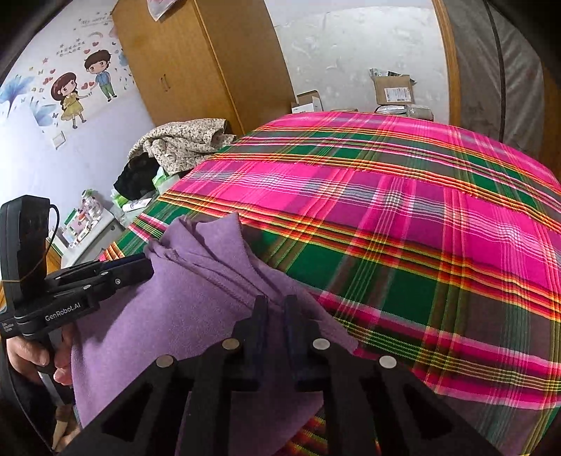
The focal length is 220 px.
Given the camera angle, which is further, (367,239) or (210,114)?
(210,114)

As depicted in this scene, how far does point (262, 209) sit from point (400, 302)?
0.168m

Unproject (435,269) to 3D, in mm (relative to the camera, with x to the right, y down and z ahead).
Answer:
(118, 18, 130)

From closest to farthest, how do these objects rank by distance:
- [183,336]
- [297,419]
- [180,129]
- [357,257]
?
[297,419] < [183,336] < [357,257] < [180,129]

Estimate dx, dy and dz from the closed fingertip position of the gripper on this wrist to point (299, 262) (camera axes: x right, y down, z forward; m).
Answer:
(0.015, -0.024, 0.043)

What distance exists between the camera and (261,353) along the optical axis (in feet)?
0.244

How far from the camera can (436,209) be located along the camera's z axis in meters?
0.167

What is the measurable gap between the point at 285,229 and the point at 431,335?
0.499 ft

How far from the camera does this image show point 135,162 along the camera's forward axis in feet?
2.374

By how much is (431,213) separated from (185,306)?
22.4cm

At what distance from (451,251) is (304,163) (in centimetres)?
22.0

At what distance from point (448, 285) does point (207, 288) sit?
0.565ft

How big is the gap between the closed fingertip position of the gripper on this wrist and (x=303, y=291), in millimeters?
17

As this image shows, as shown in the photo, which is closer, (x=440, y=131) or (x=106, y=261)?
(x=106, y=261)

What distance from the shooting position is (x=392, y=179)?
0.214 m

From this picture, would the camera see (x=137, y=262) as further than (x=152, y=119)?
No

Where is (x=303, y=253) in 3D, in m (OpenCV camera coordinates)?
(0.021, 0.006, 0.177)

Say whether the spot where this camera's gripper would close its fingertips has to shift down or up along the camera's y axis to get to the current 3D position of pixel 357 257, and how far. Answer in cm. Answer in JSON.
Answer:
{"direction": "up", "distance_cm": 2.8}

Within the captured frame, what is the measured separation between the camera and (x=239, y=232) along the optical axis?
172 mm

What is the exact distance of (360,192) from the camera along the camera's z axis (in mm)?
213

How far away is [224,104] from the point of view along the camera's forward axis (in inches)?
32.30

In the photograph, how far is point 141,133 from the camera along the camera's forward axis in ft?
3.754

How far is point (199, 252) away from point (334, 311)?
0.376 ft

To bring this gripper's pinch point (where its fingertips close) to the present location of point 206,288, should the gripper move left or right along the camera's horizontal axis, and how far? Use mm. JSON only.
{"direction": "left", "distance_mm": 50}

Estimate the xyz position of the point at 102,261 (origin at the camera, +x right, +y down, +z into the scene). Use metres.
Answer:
(-0.185, 0.016, 0.170)

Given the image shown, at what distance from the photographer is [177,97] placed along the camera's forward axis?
0.889m

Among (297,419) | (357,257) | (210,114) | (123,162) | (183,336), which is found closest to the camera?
(297,419)
